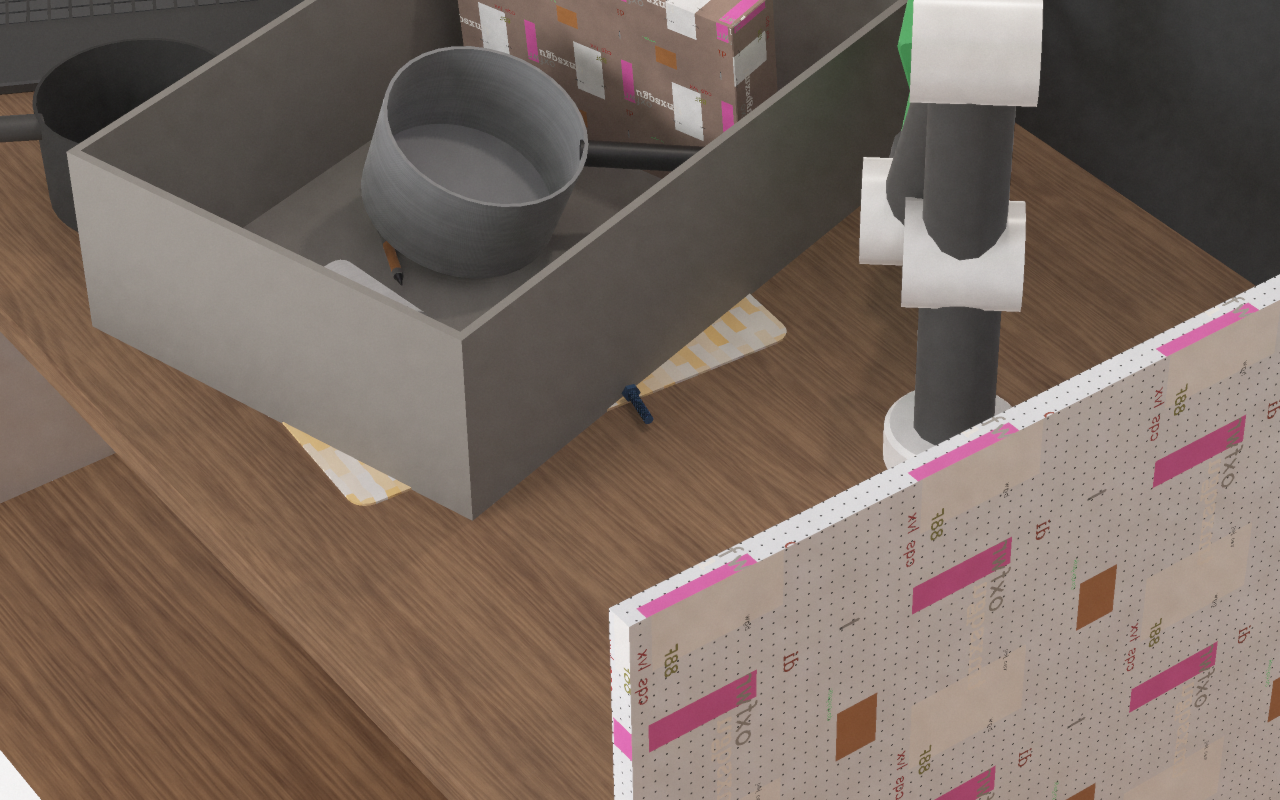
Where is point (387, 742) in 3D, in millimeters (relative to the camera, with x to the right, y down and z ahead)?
(-260, 352, 3445)

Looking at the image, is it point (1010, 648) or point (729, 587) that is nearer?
point (729, 587)

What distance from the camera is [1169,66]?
2.697 m

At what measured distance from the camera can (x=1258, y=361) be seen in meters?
2.198

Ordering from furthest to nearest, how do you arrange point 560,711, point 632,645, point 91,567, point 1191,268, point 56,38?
point 91,567 → point 56,38 → point 1191,268 → point 560,711 → point 632,645

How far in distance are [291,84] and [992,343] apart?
26.37 inches

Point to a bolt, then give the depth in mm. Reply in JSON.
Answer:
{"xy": [637, 402], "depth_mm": 2590}

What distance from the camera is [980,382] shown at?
8.102ft

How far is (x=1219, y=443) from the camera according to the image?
2221mm

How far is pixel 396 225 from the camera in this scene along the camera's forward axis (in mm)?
2698

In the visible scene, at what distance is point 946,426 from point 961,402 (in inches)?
1.02

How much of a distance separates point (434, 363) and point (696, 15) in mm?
428

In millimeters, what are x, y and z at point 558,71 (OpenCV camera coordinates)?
(-69, -279, 2842)

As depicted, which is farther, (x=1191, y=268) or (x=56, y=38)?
(x=56, y=38)

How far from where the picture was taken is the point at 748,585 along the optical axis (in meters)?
1.990

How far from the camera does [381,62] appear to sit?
9.387 ft

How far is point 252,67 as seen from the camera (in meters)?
2.722

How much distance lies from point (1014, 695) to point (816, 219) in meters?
0.640
